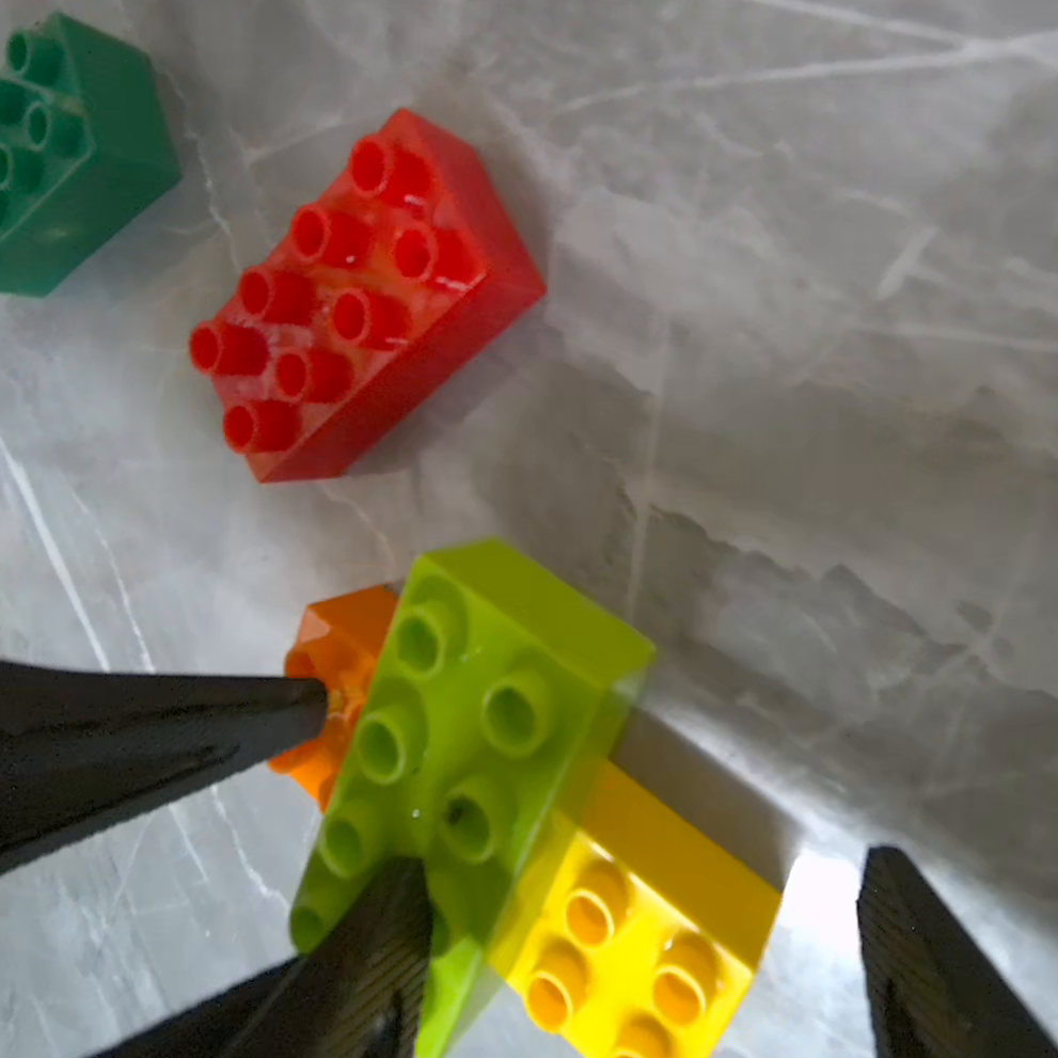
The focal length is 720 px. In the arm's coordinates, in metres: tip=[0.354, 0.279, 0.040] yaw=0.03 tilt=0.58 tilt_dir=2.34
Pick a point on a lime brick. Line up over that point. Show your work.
Lime brick: at (484, 726)
Going straight down, the gripper lands at: (707, 792)
Gap right in the image: about -0.017 m
Gap up in the image: about 0.022 m
Image right, in the arm's axes = (cos(yaw), sin(yaw)) = (cos(0.03), sin(0.03)) = (1.000, 0.030)
Image up, in the arm's axes = (-sin(yaw), cos(yaw)) = (-0.030, 1.000)
Move = gap right * image right + gap up * image up = -0.017 * (1.000, 0.030) + 0.022 * (-0.030, 1.000) = (-0.018, 0.021) m
Target = tip + move = (0.354, 0.279) + (-0.018, 0.021) = (0.336, 0.300) m
Length of the move = sqrt((-0.018)^2 + 0.021^2) = 0.028 m
Already lined up (within 0.02 m)? 0.028 >= 0.02, so no
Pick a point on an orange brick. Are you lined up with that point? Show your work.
Orange brick: at (346, 631)
Going straight down, the gripper lands at: (707, 792)
Gap right in the image: about -0.062 m
Gap up in the image: about 0.024 m
Image right, in the arm's axes = (cos(yaw), sin(yaw)) = (cos(0.03), sin(0.03)) = (1.000, 0.030)
Image up, in the arm's axes = (-sin(yaw), cos(yaw)) = (-0.030, 1.000)
Move = gap right * image right + gap up * image up = -0.062 * (1.000, 0.030) + 0.024 * (-0.030, 1.000) = (-0.063, 0.022) m
Target = tip + move = (0.354, 0.279) + (-0.063, 0.022) = (0.291, 0.301) m
Length of the move = sqrt((-0.063)^2 + 0.022^2) = 0.067 m
Lined up (within 0.02 m)? 0.067 >= 0.02, so no
